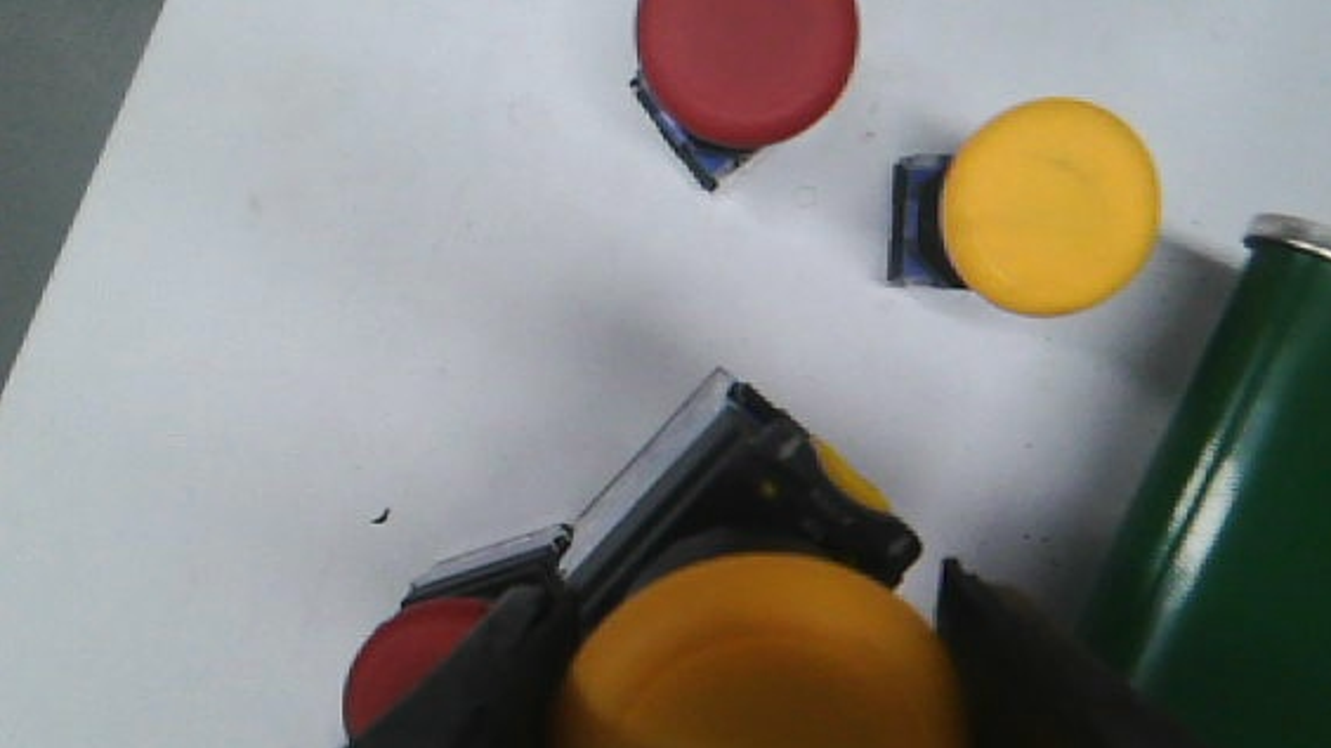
To bring the red button @ x=744, y=8 horizontally closer to the yellow button @ x=1048, y=189, is moving it rightward in the image the wrong way? Answer: No
Facing the camera, which way do I nudge the red button @ x=744, y=8 so it gets nearer the yellow button @ x=1048, y=189, my left or right? Answer: Left
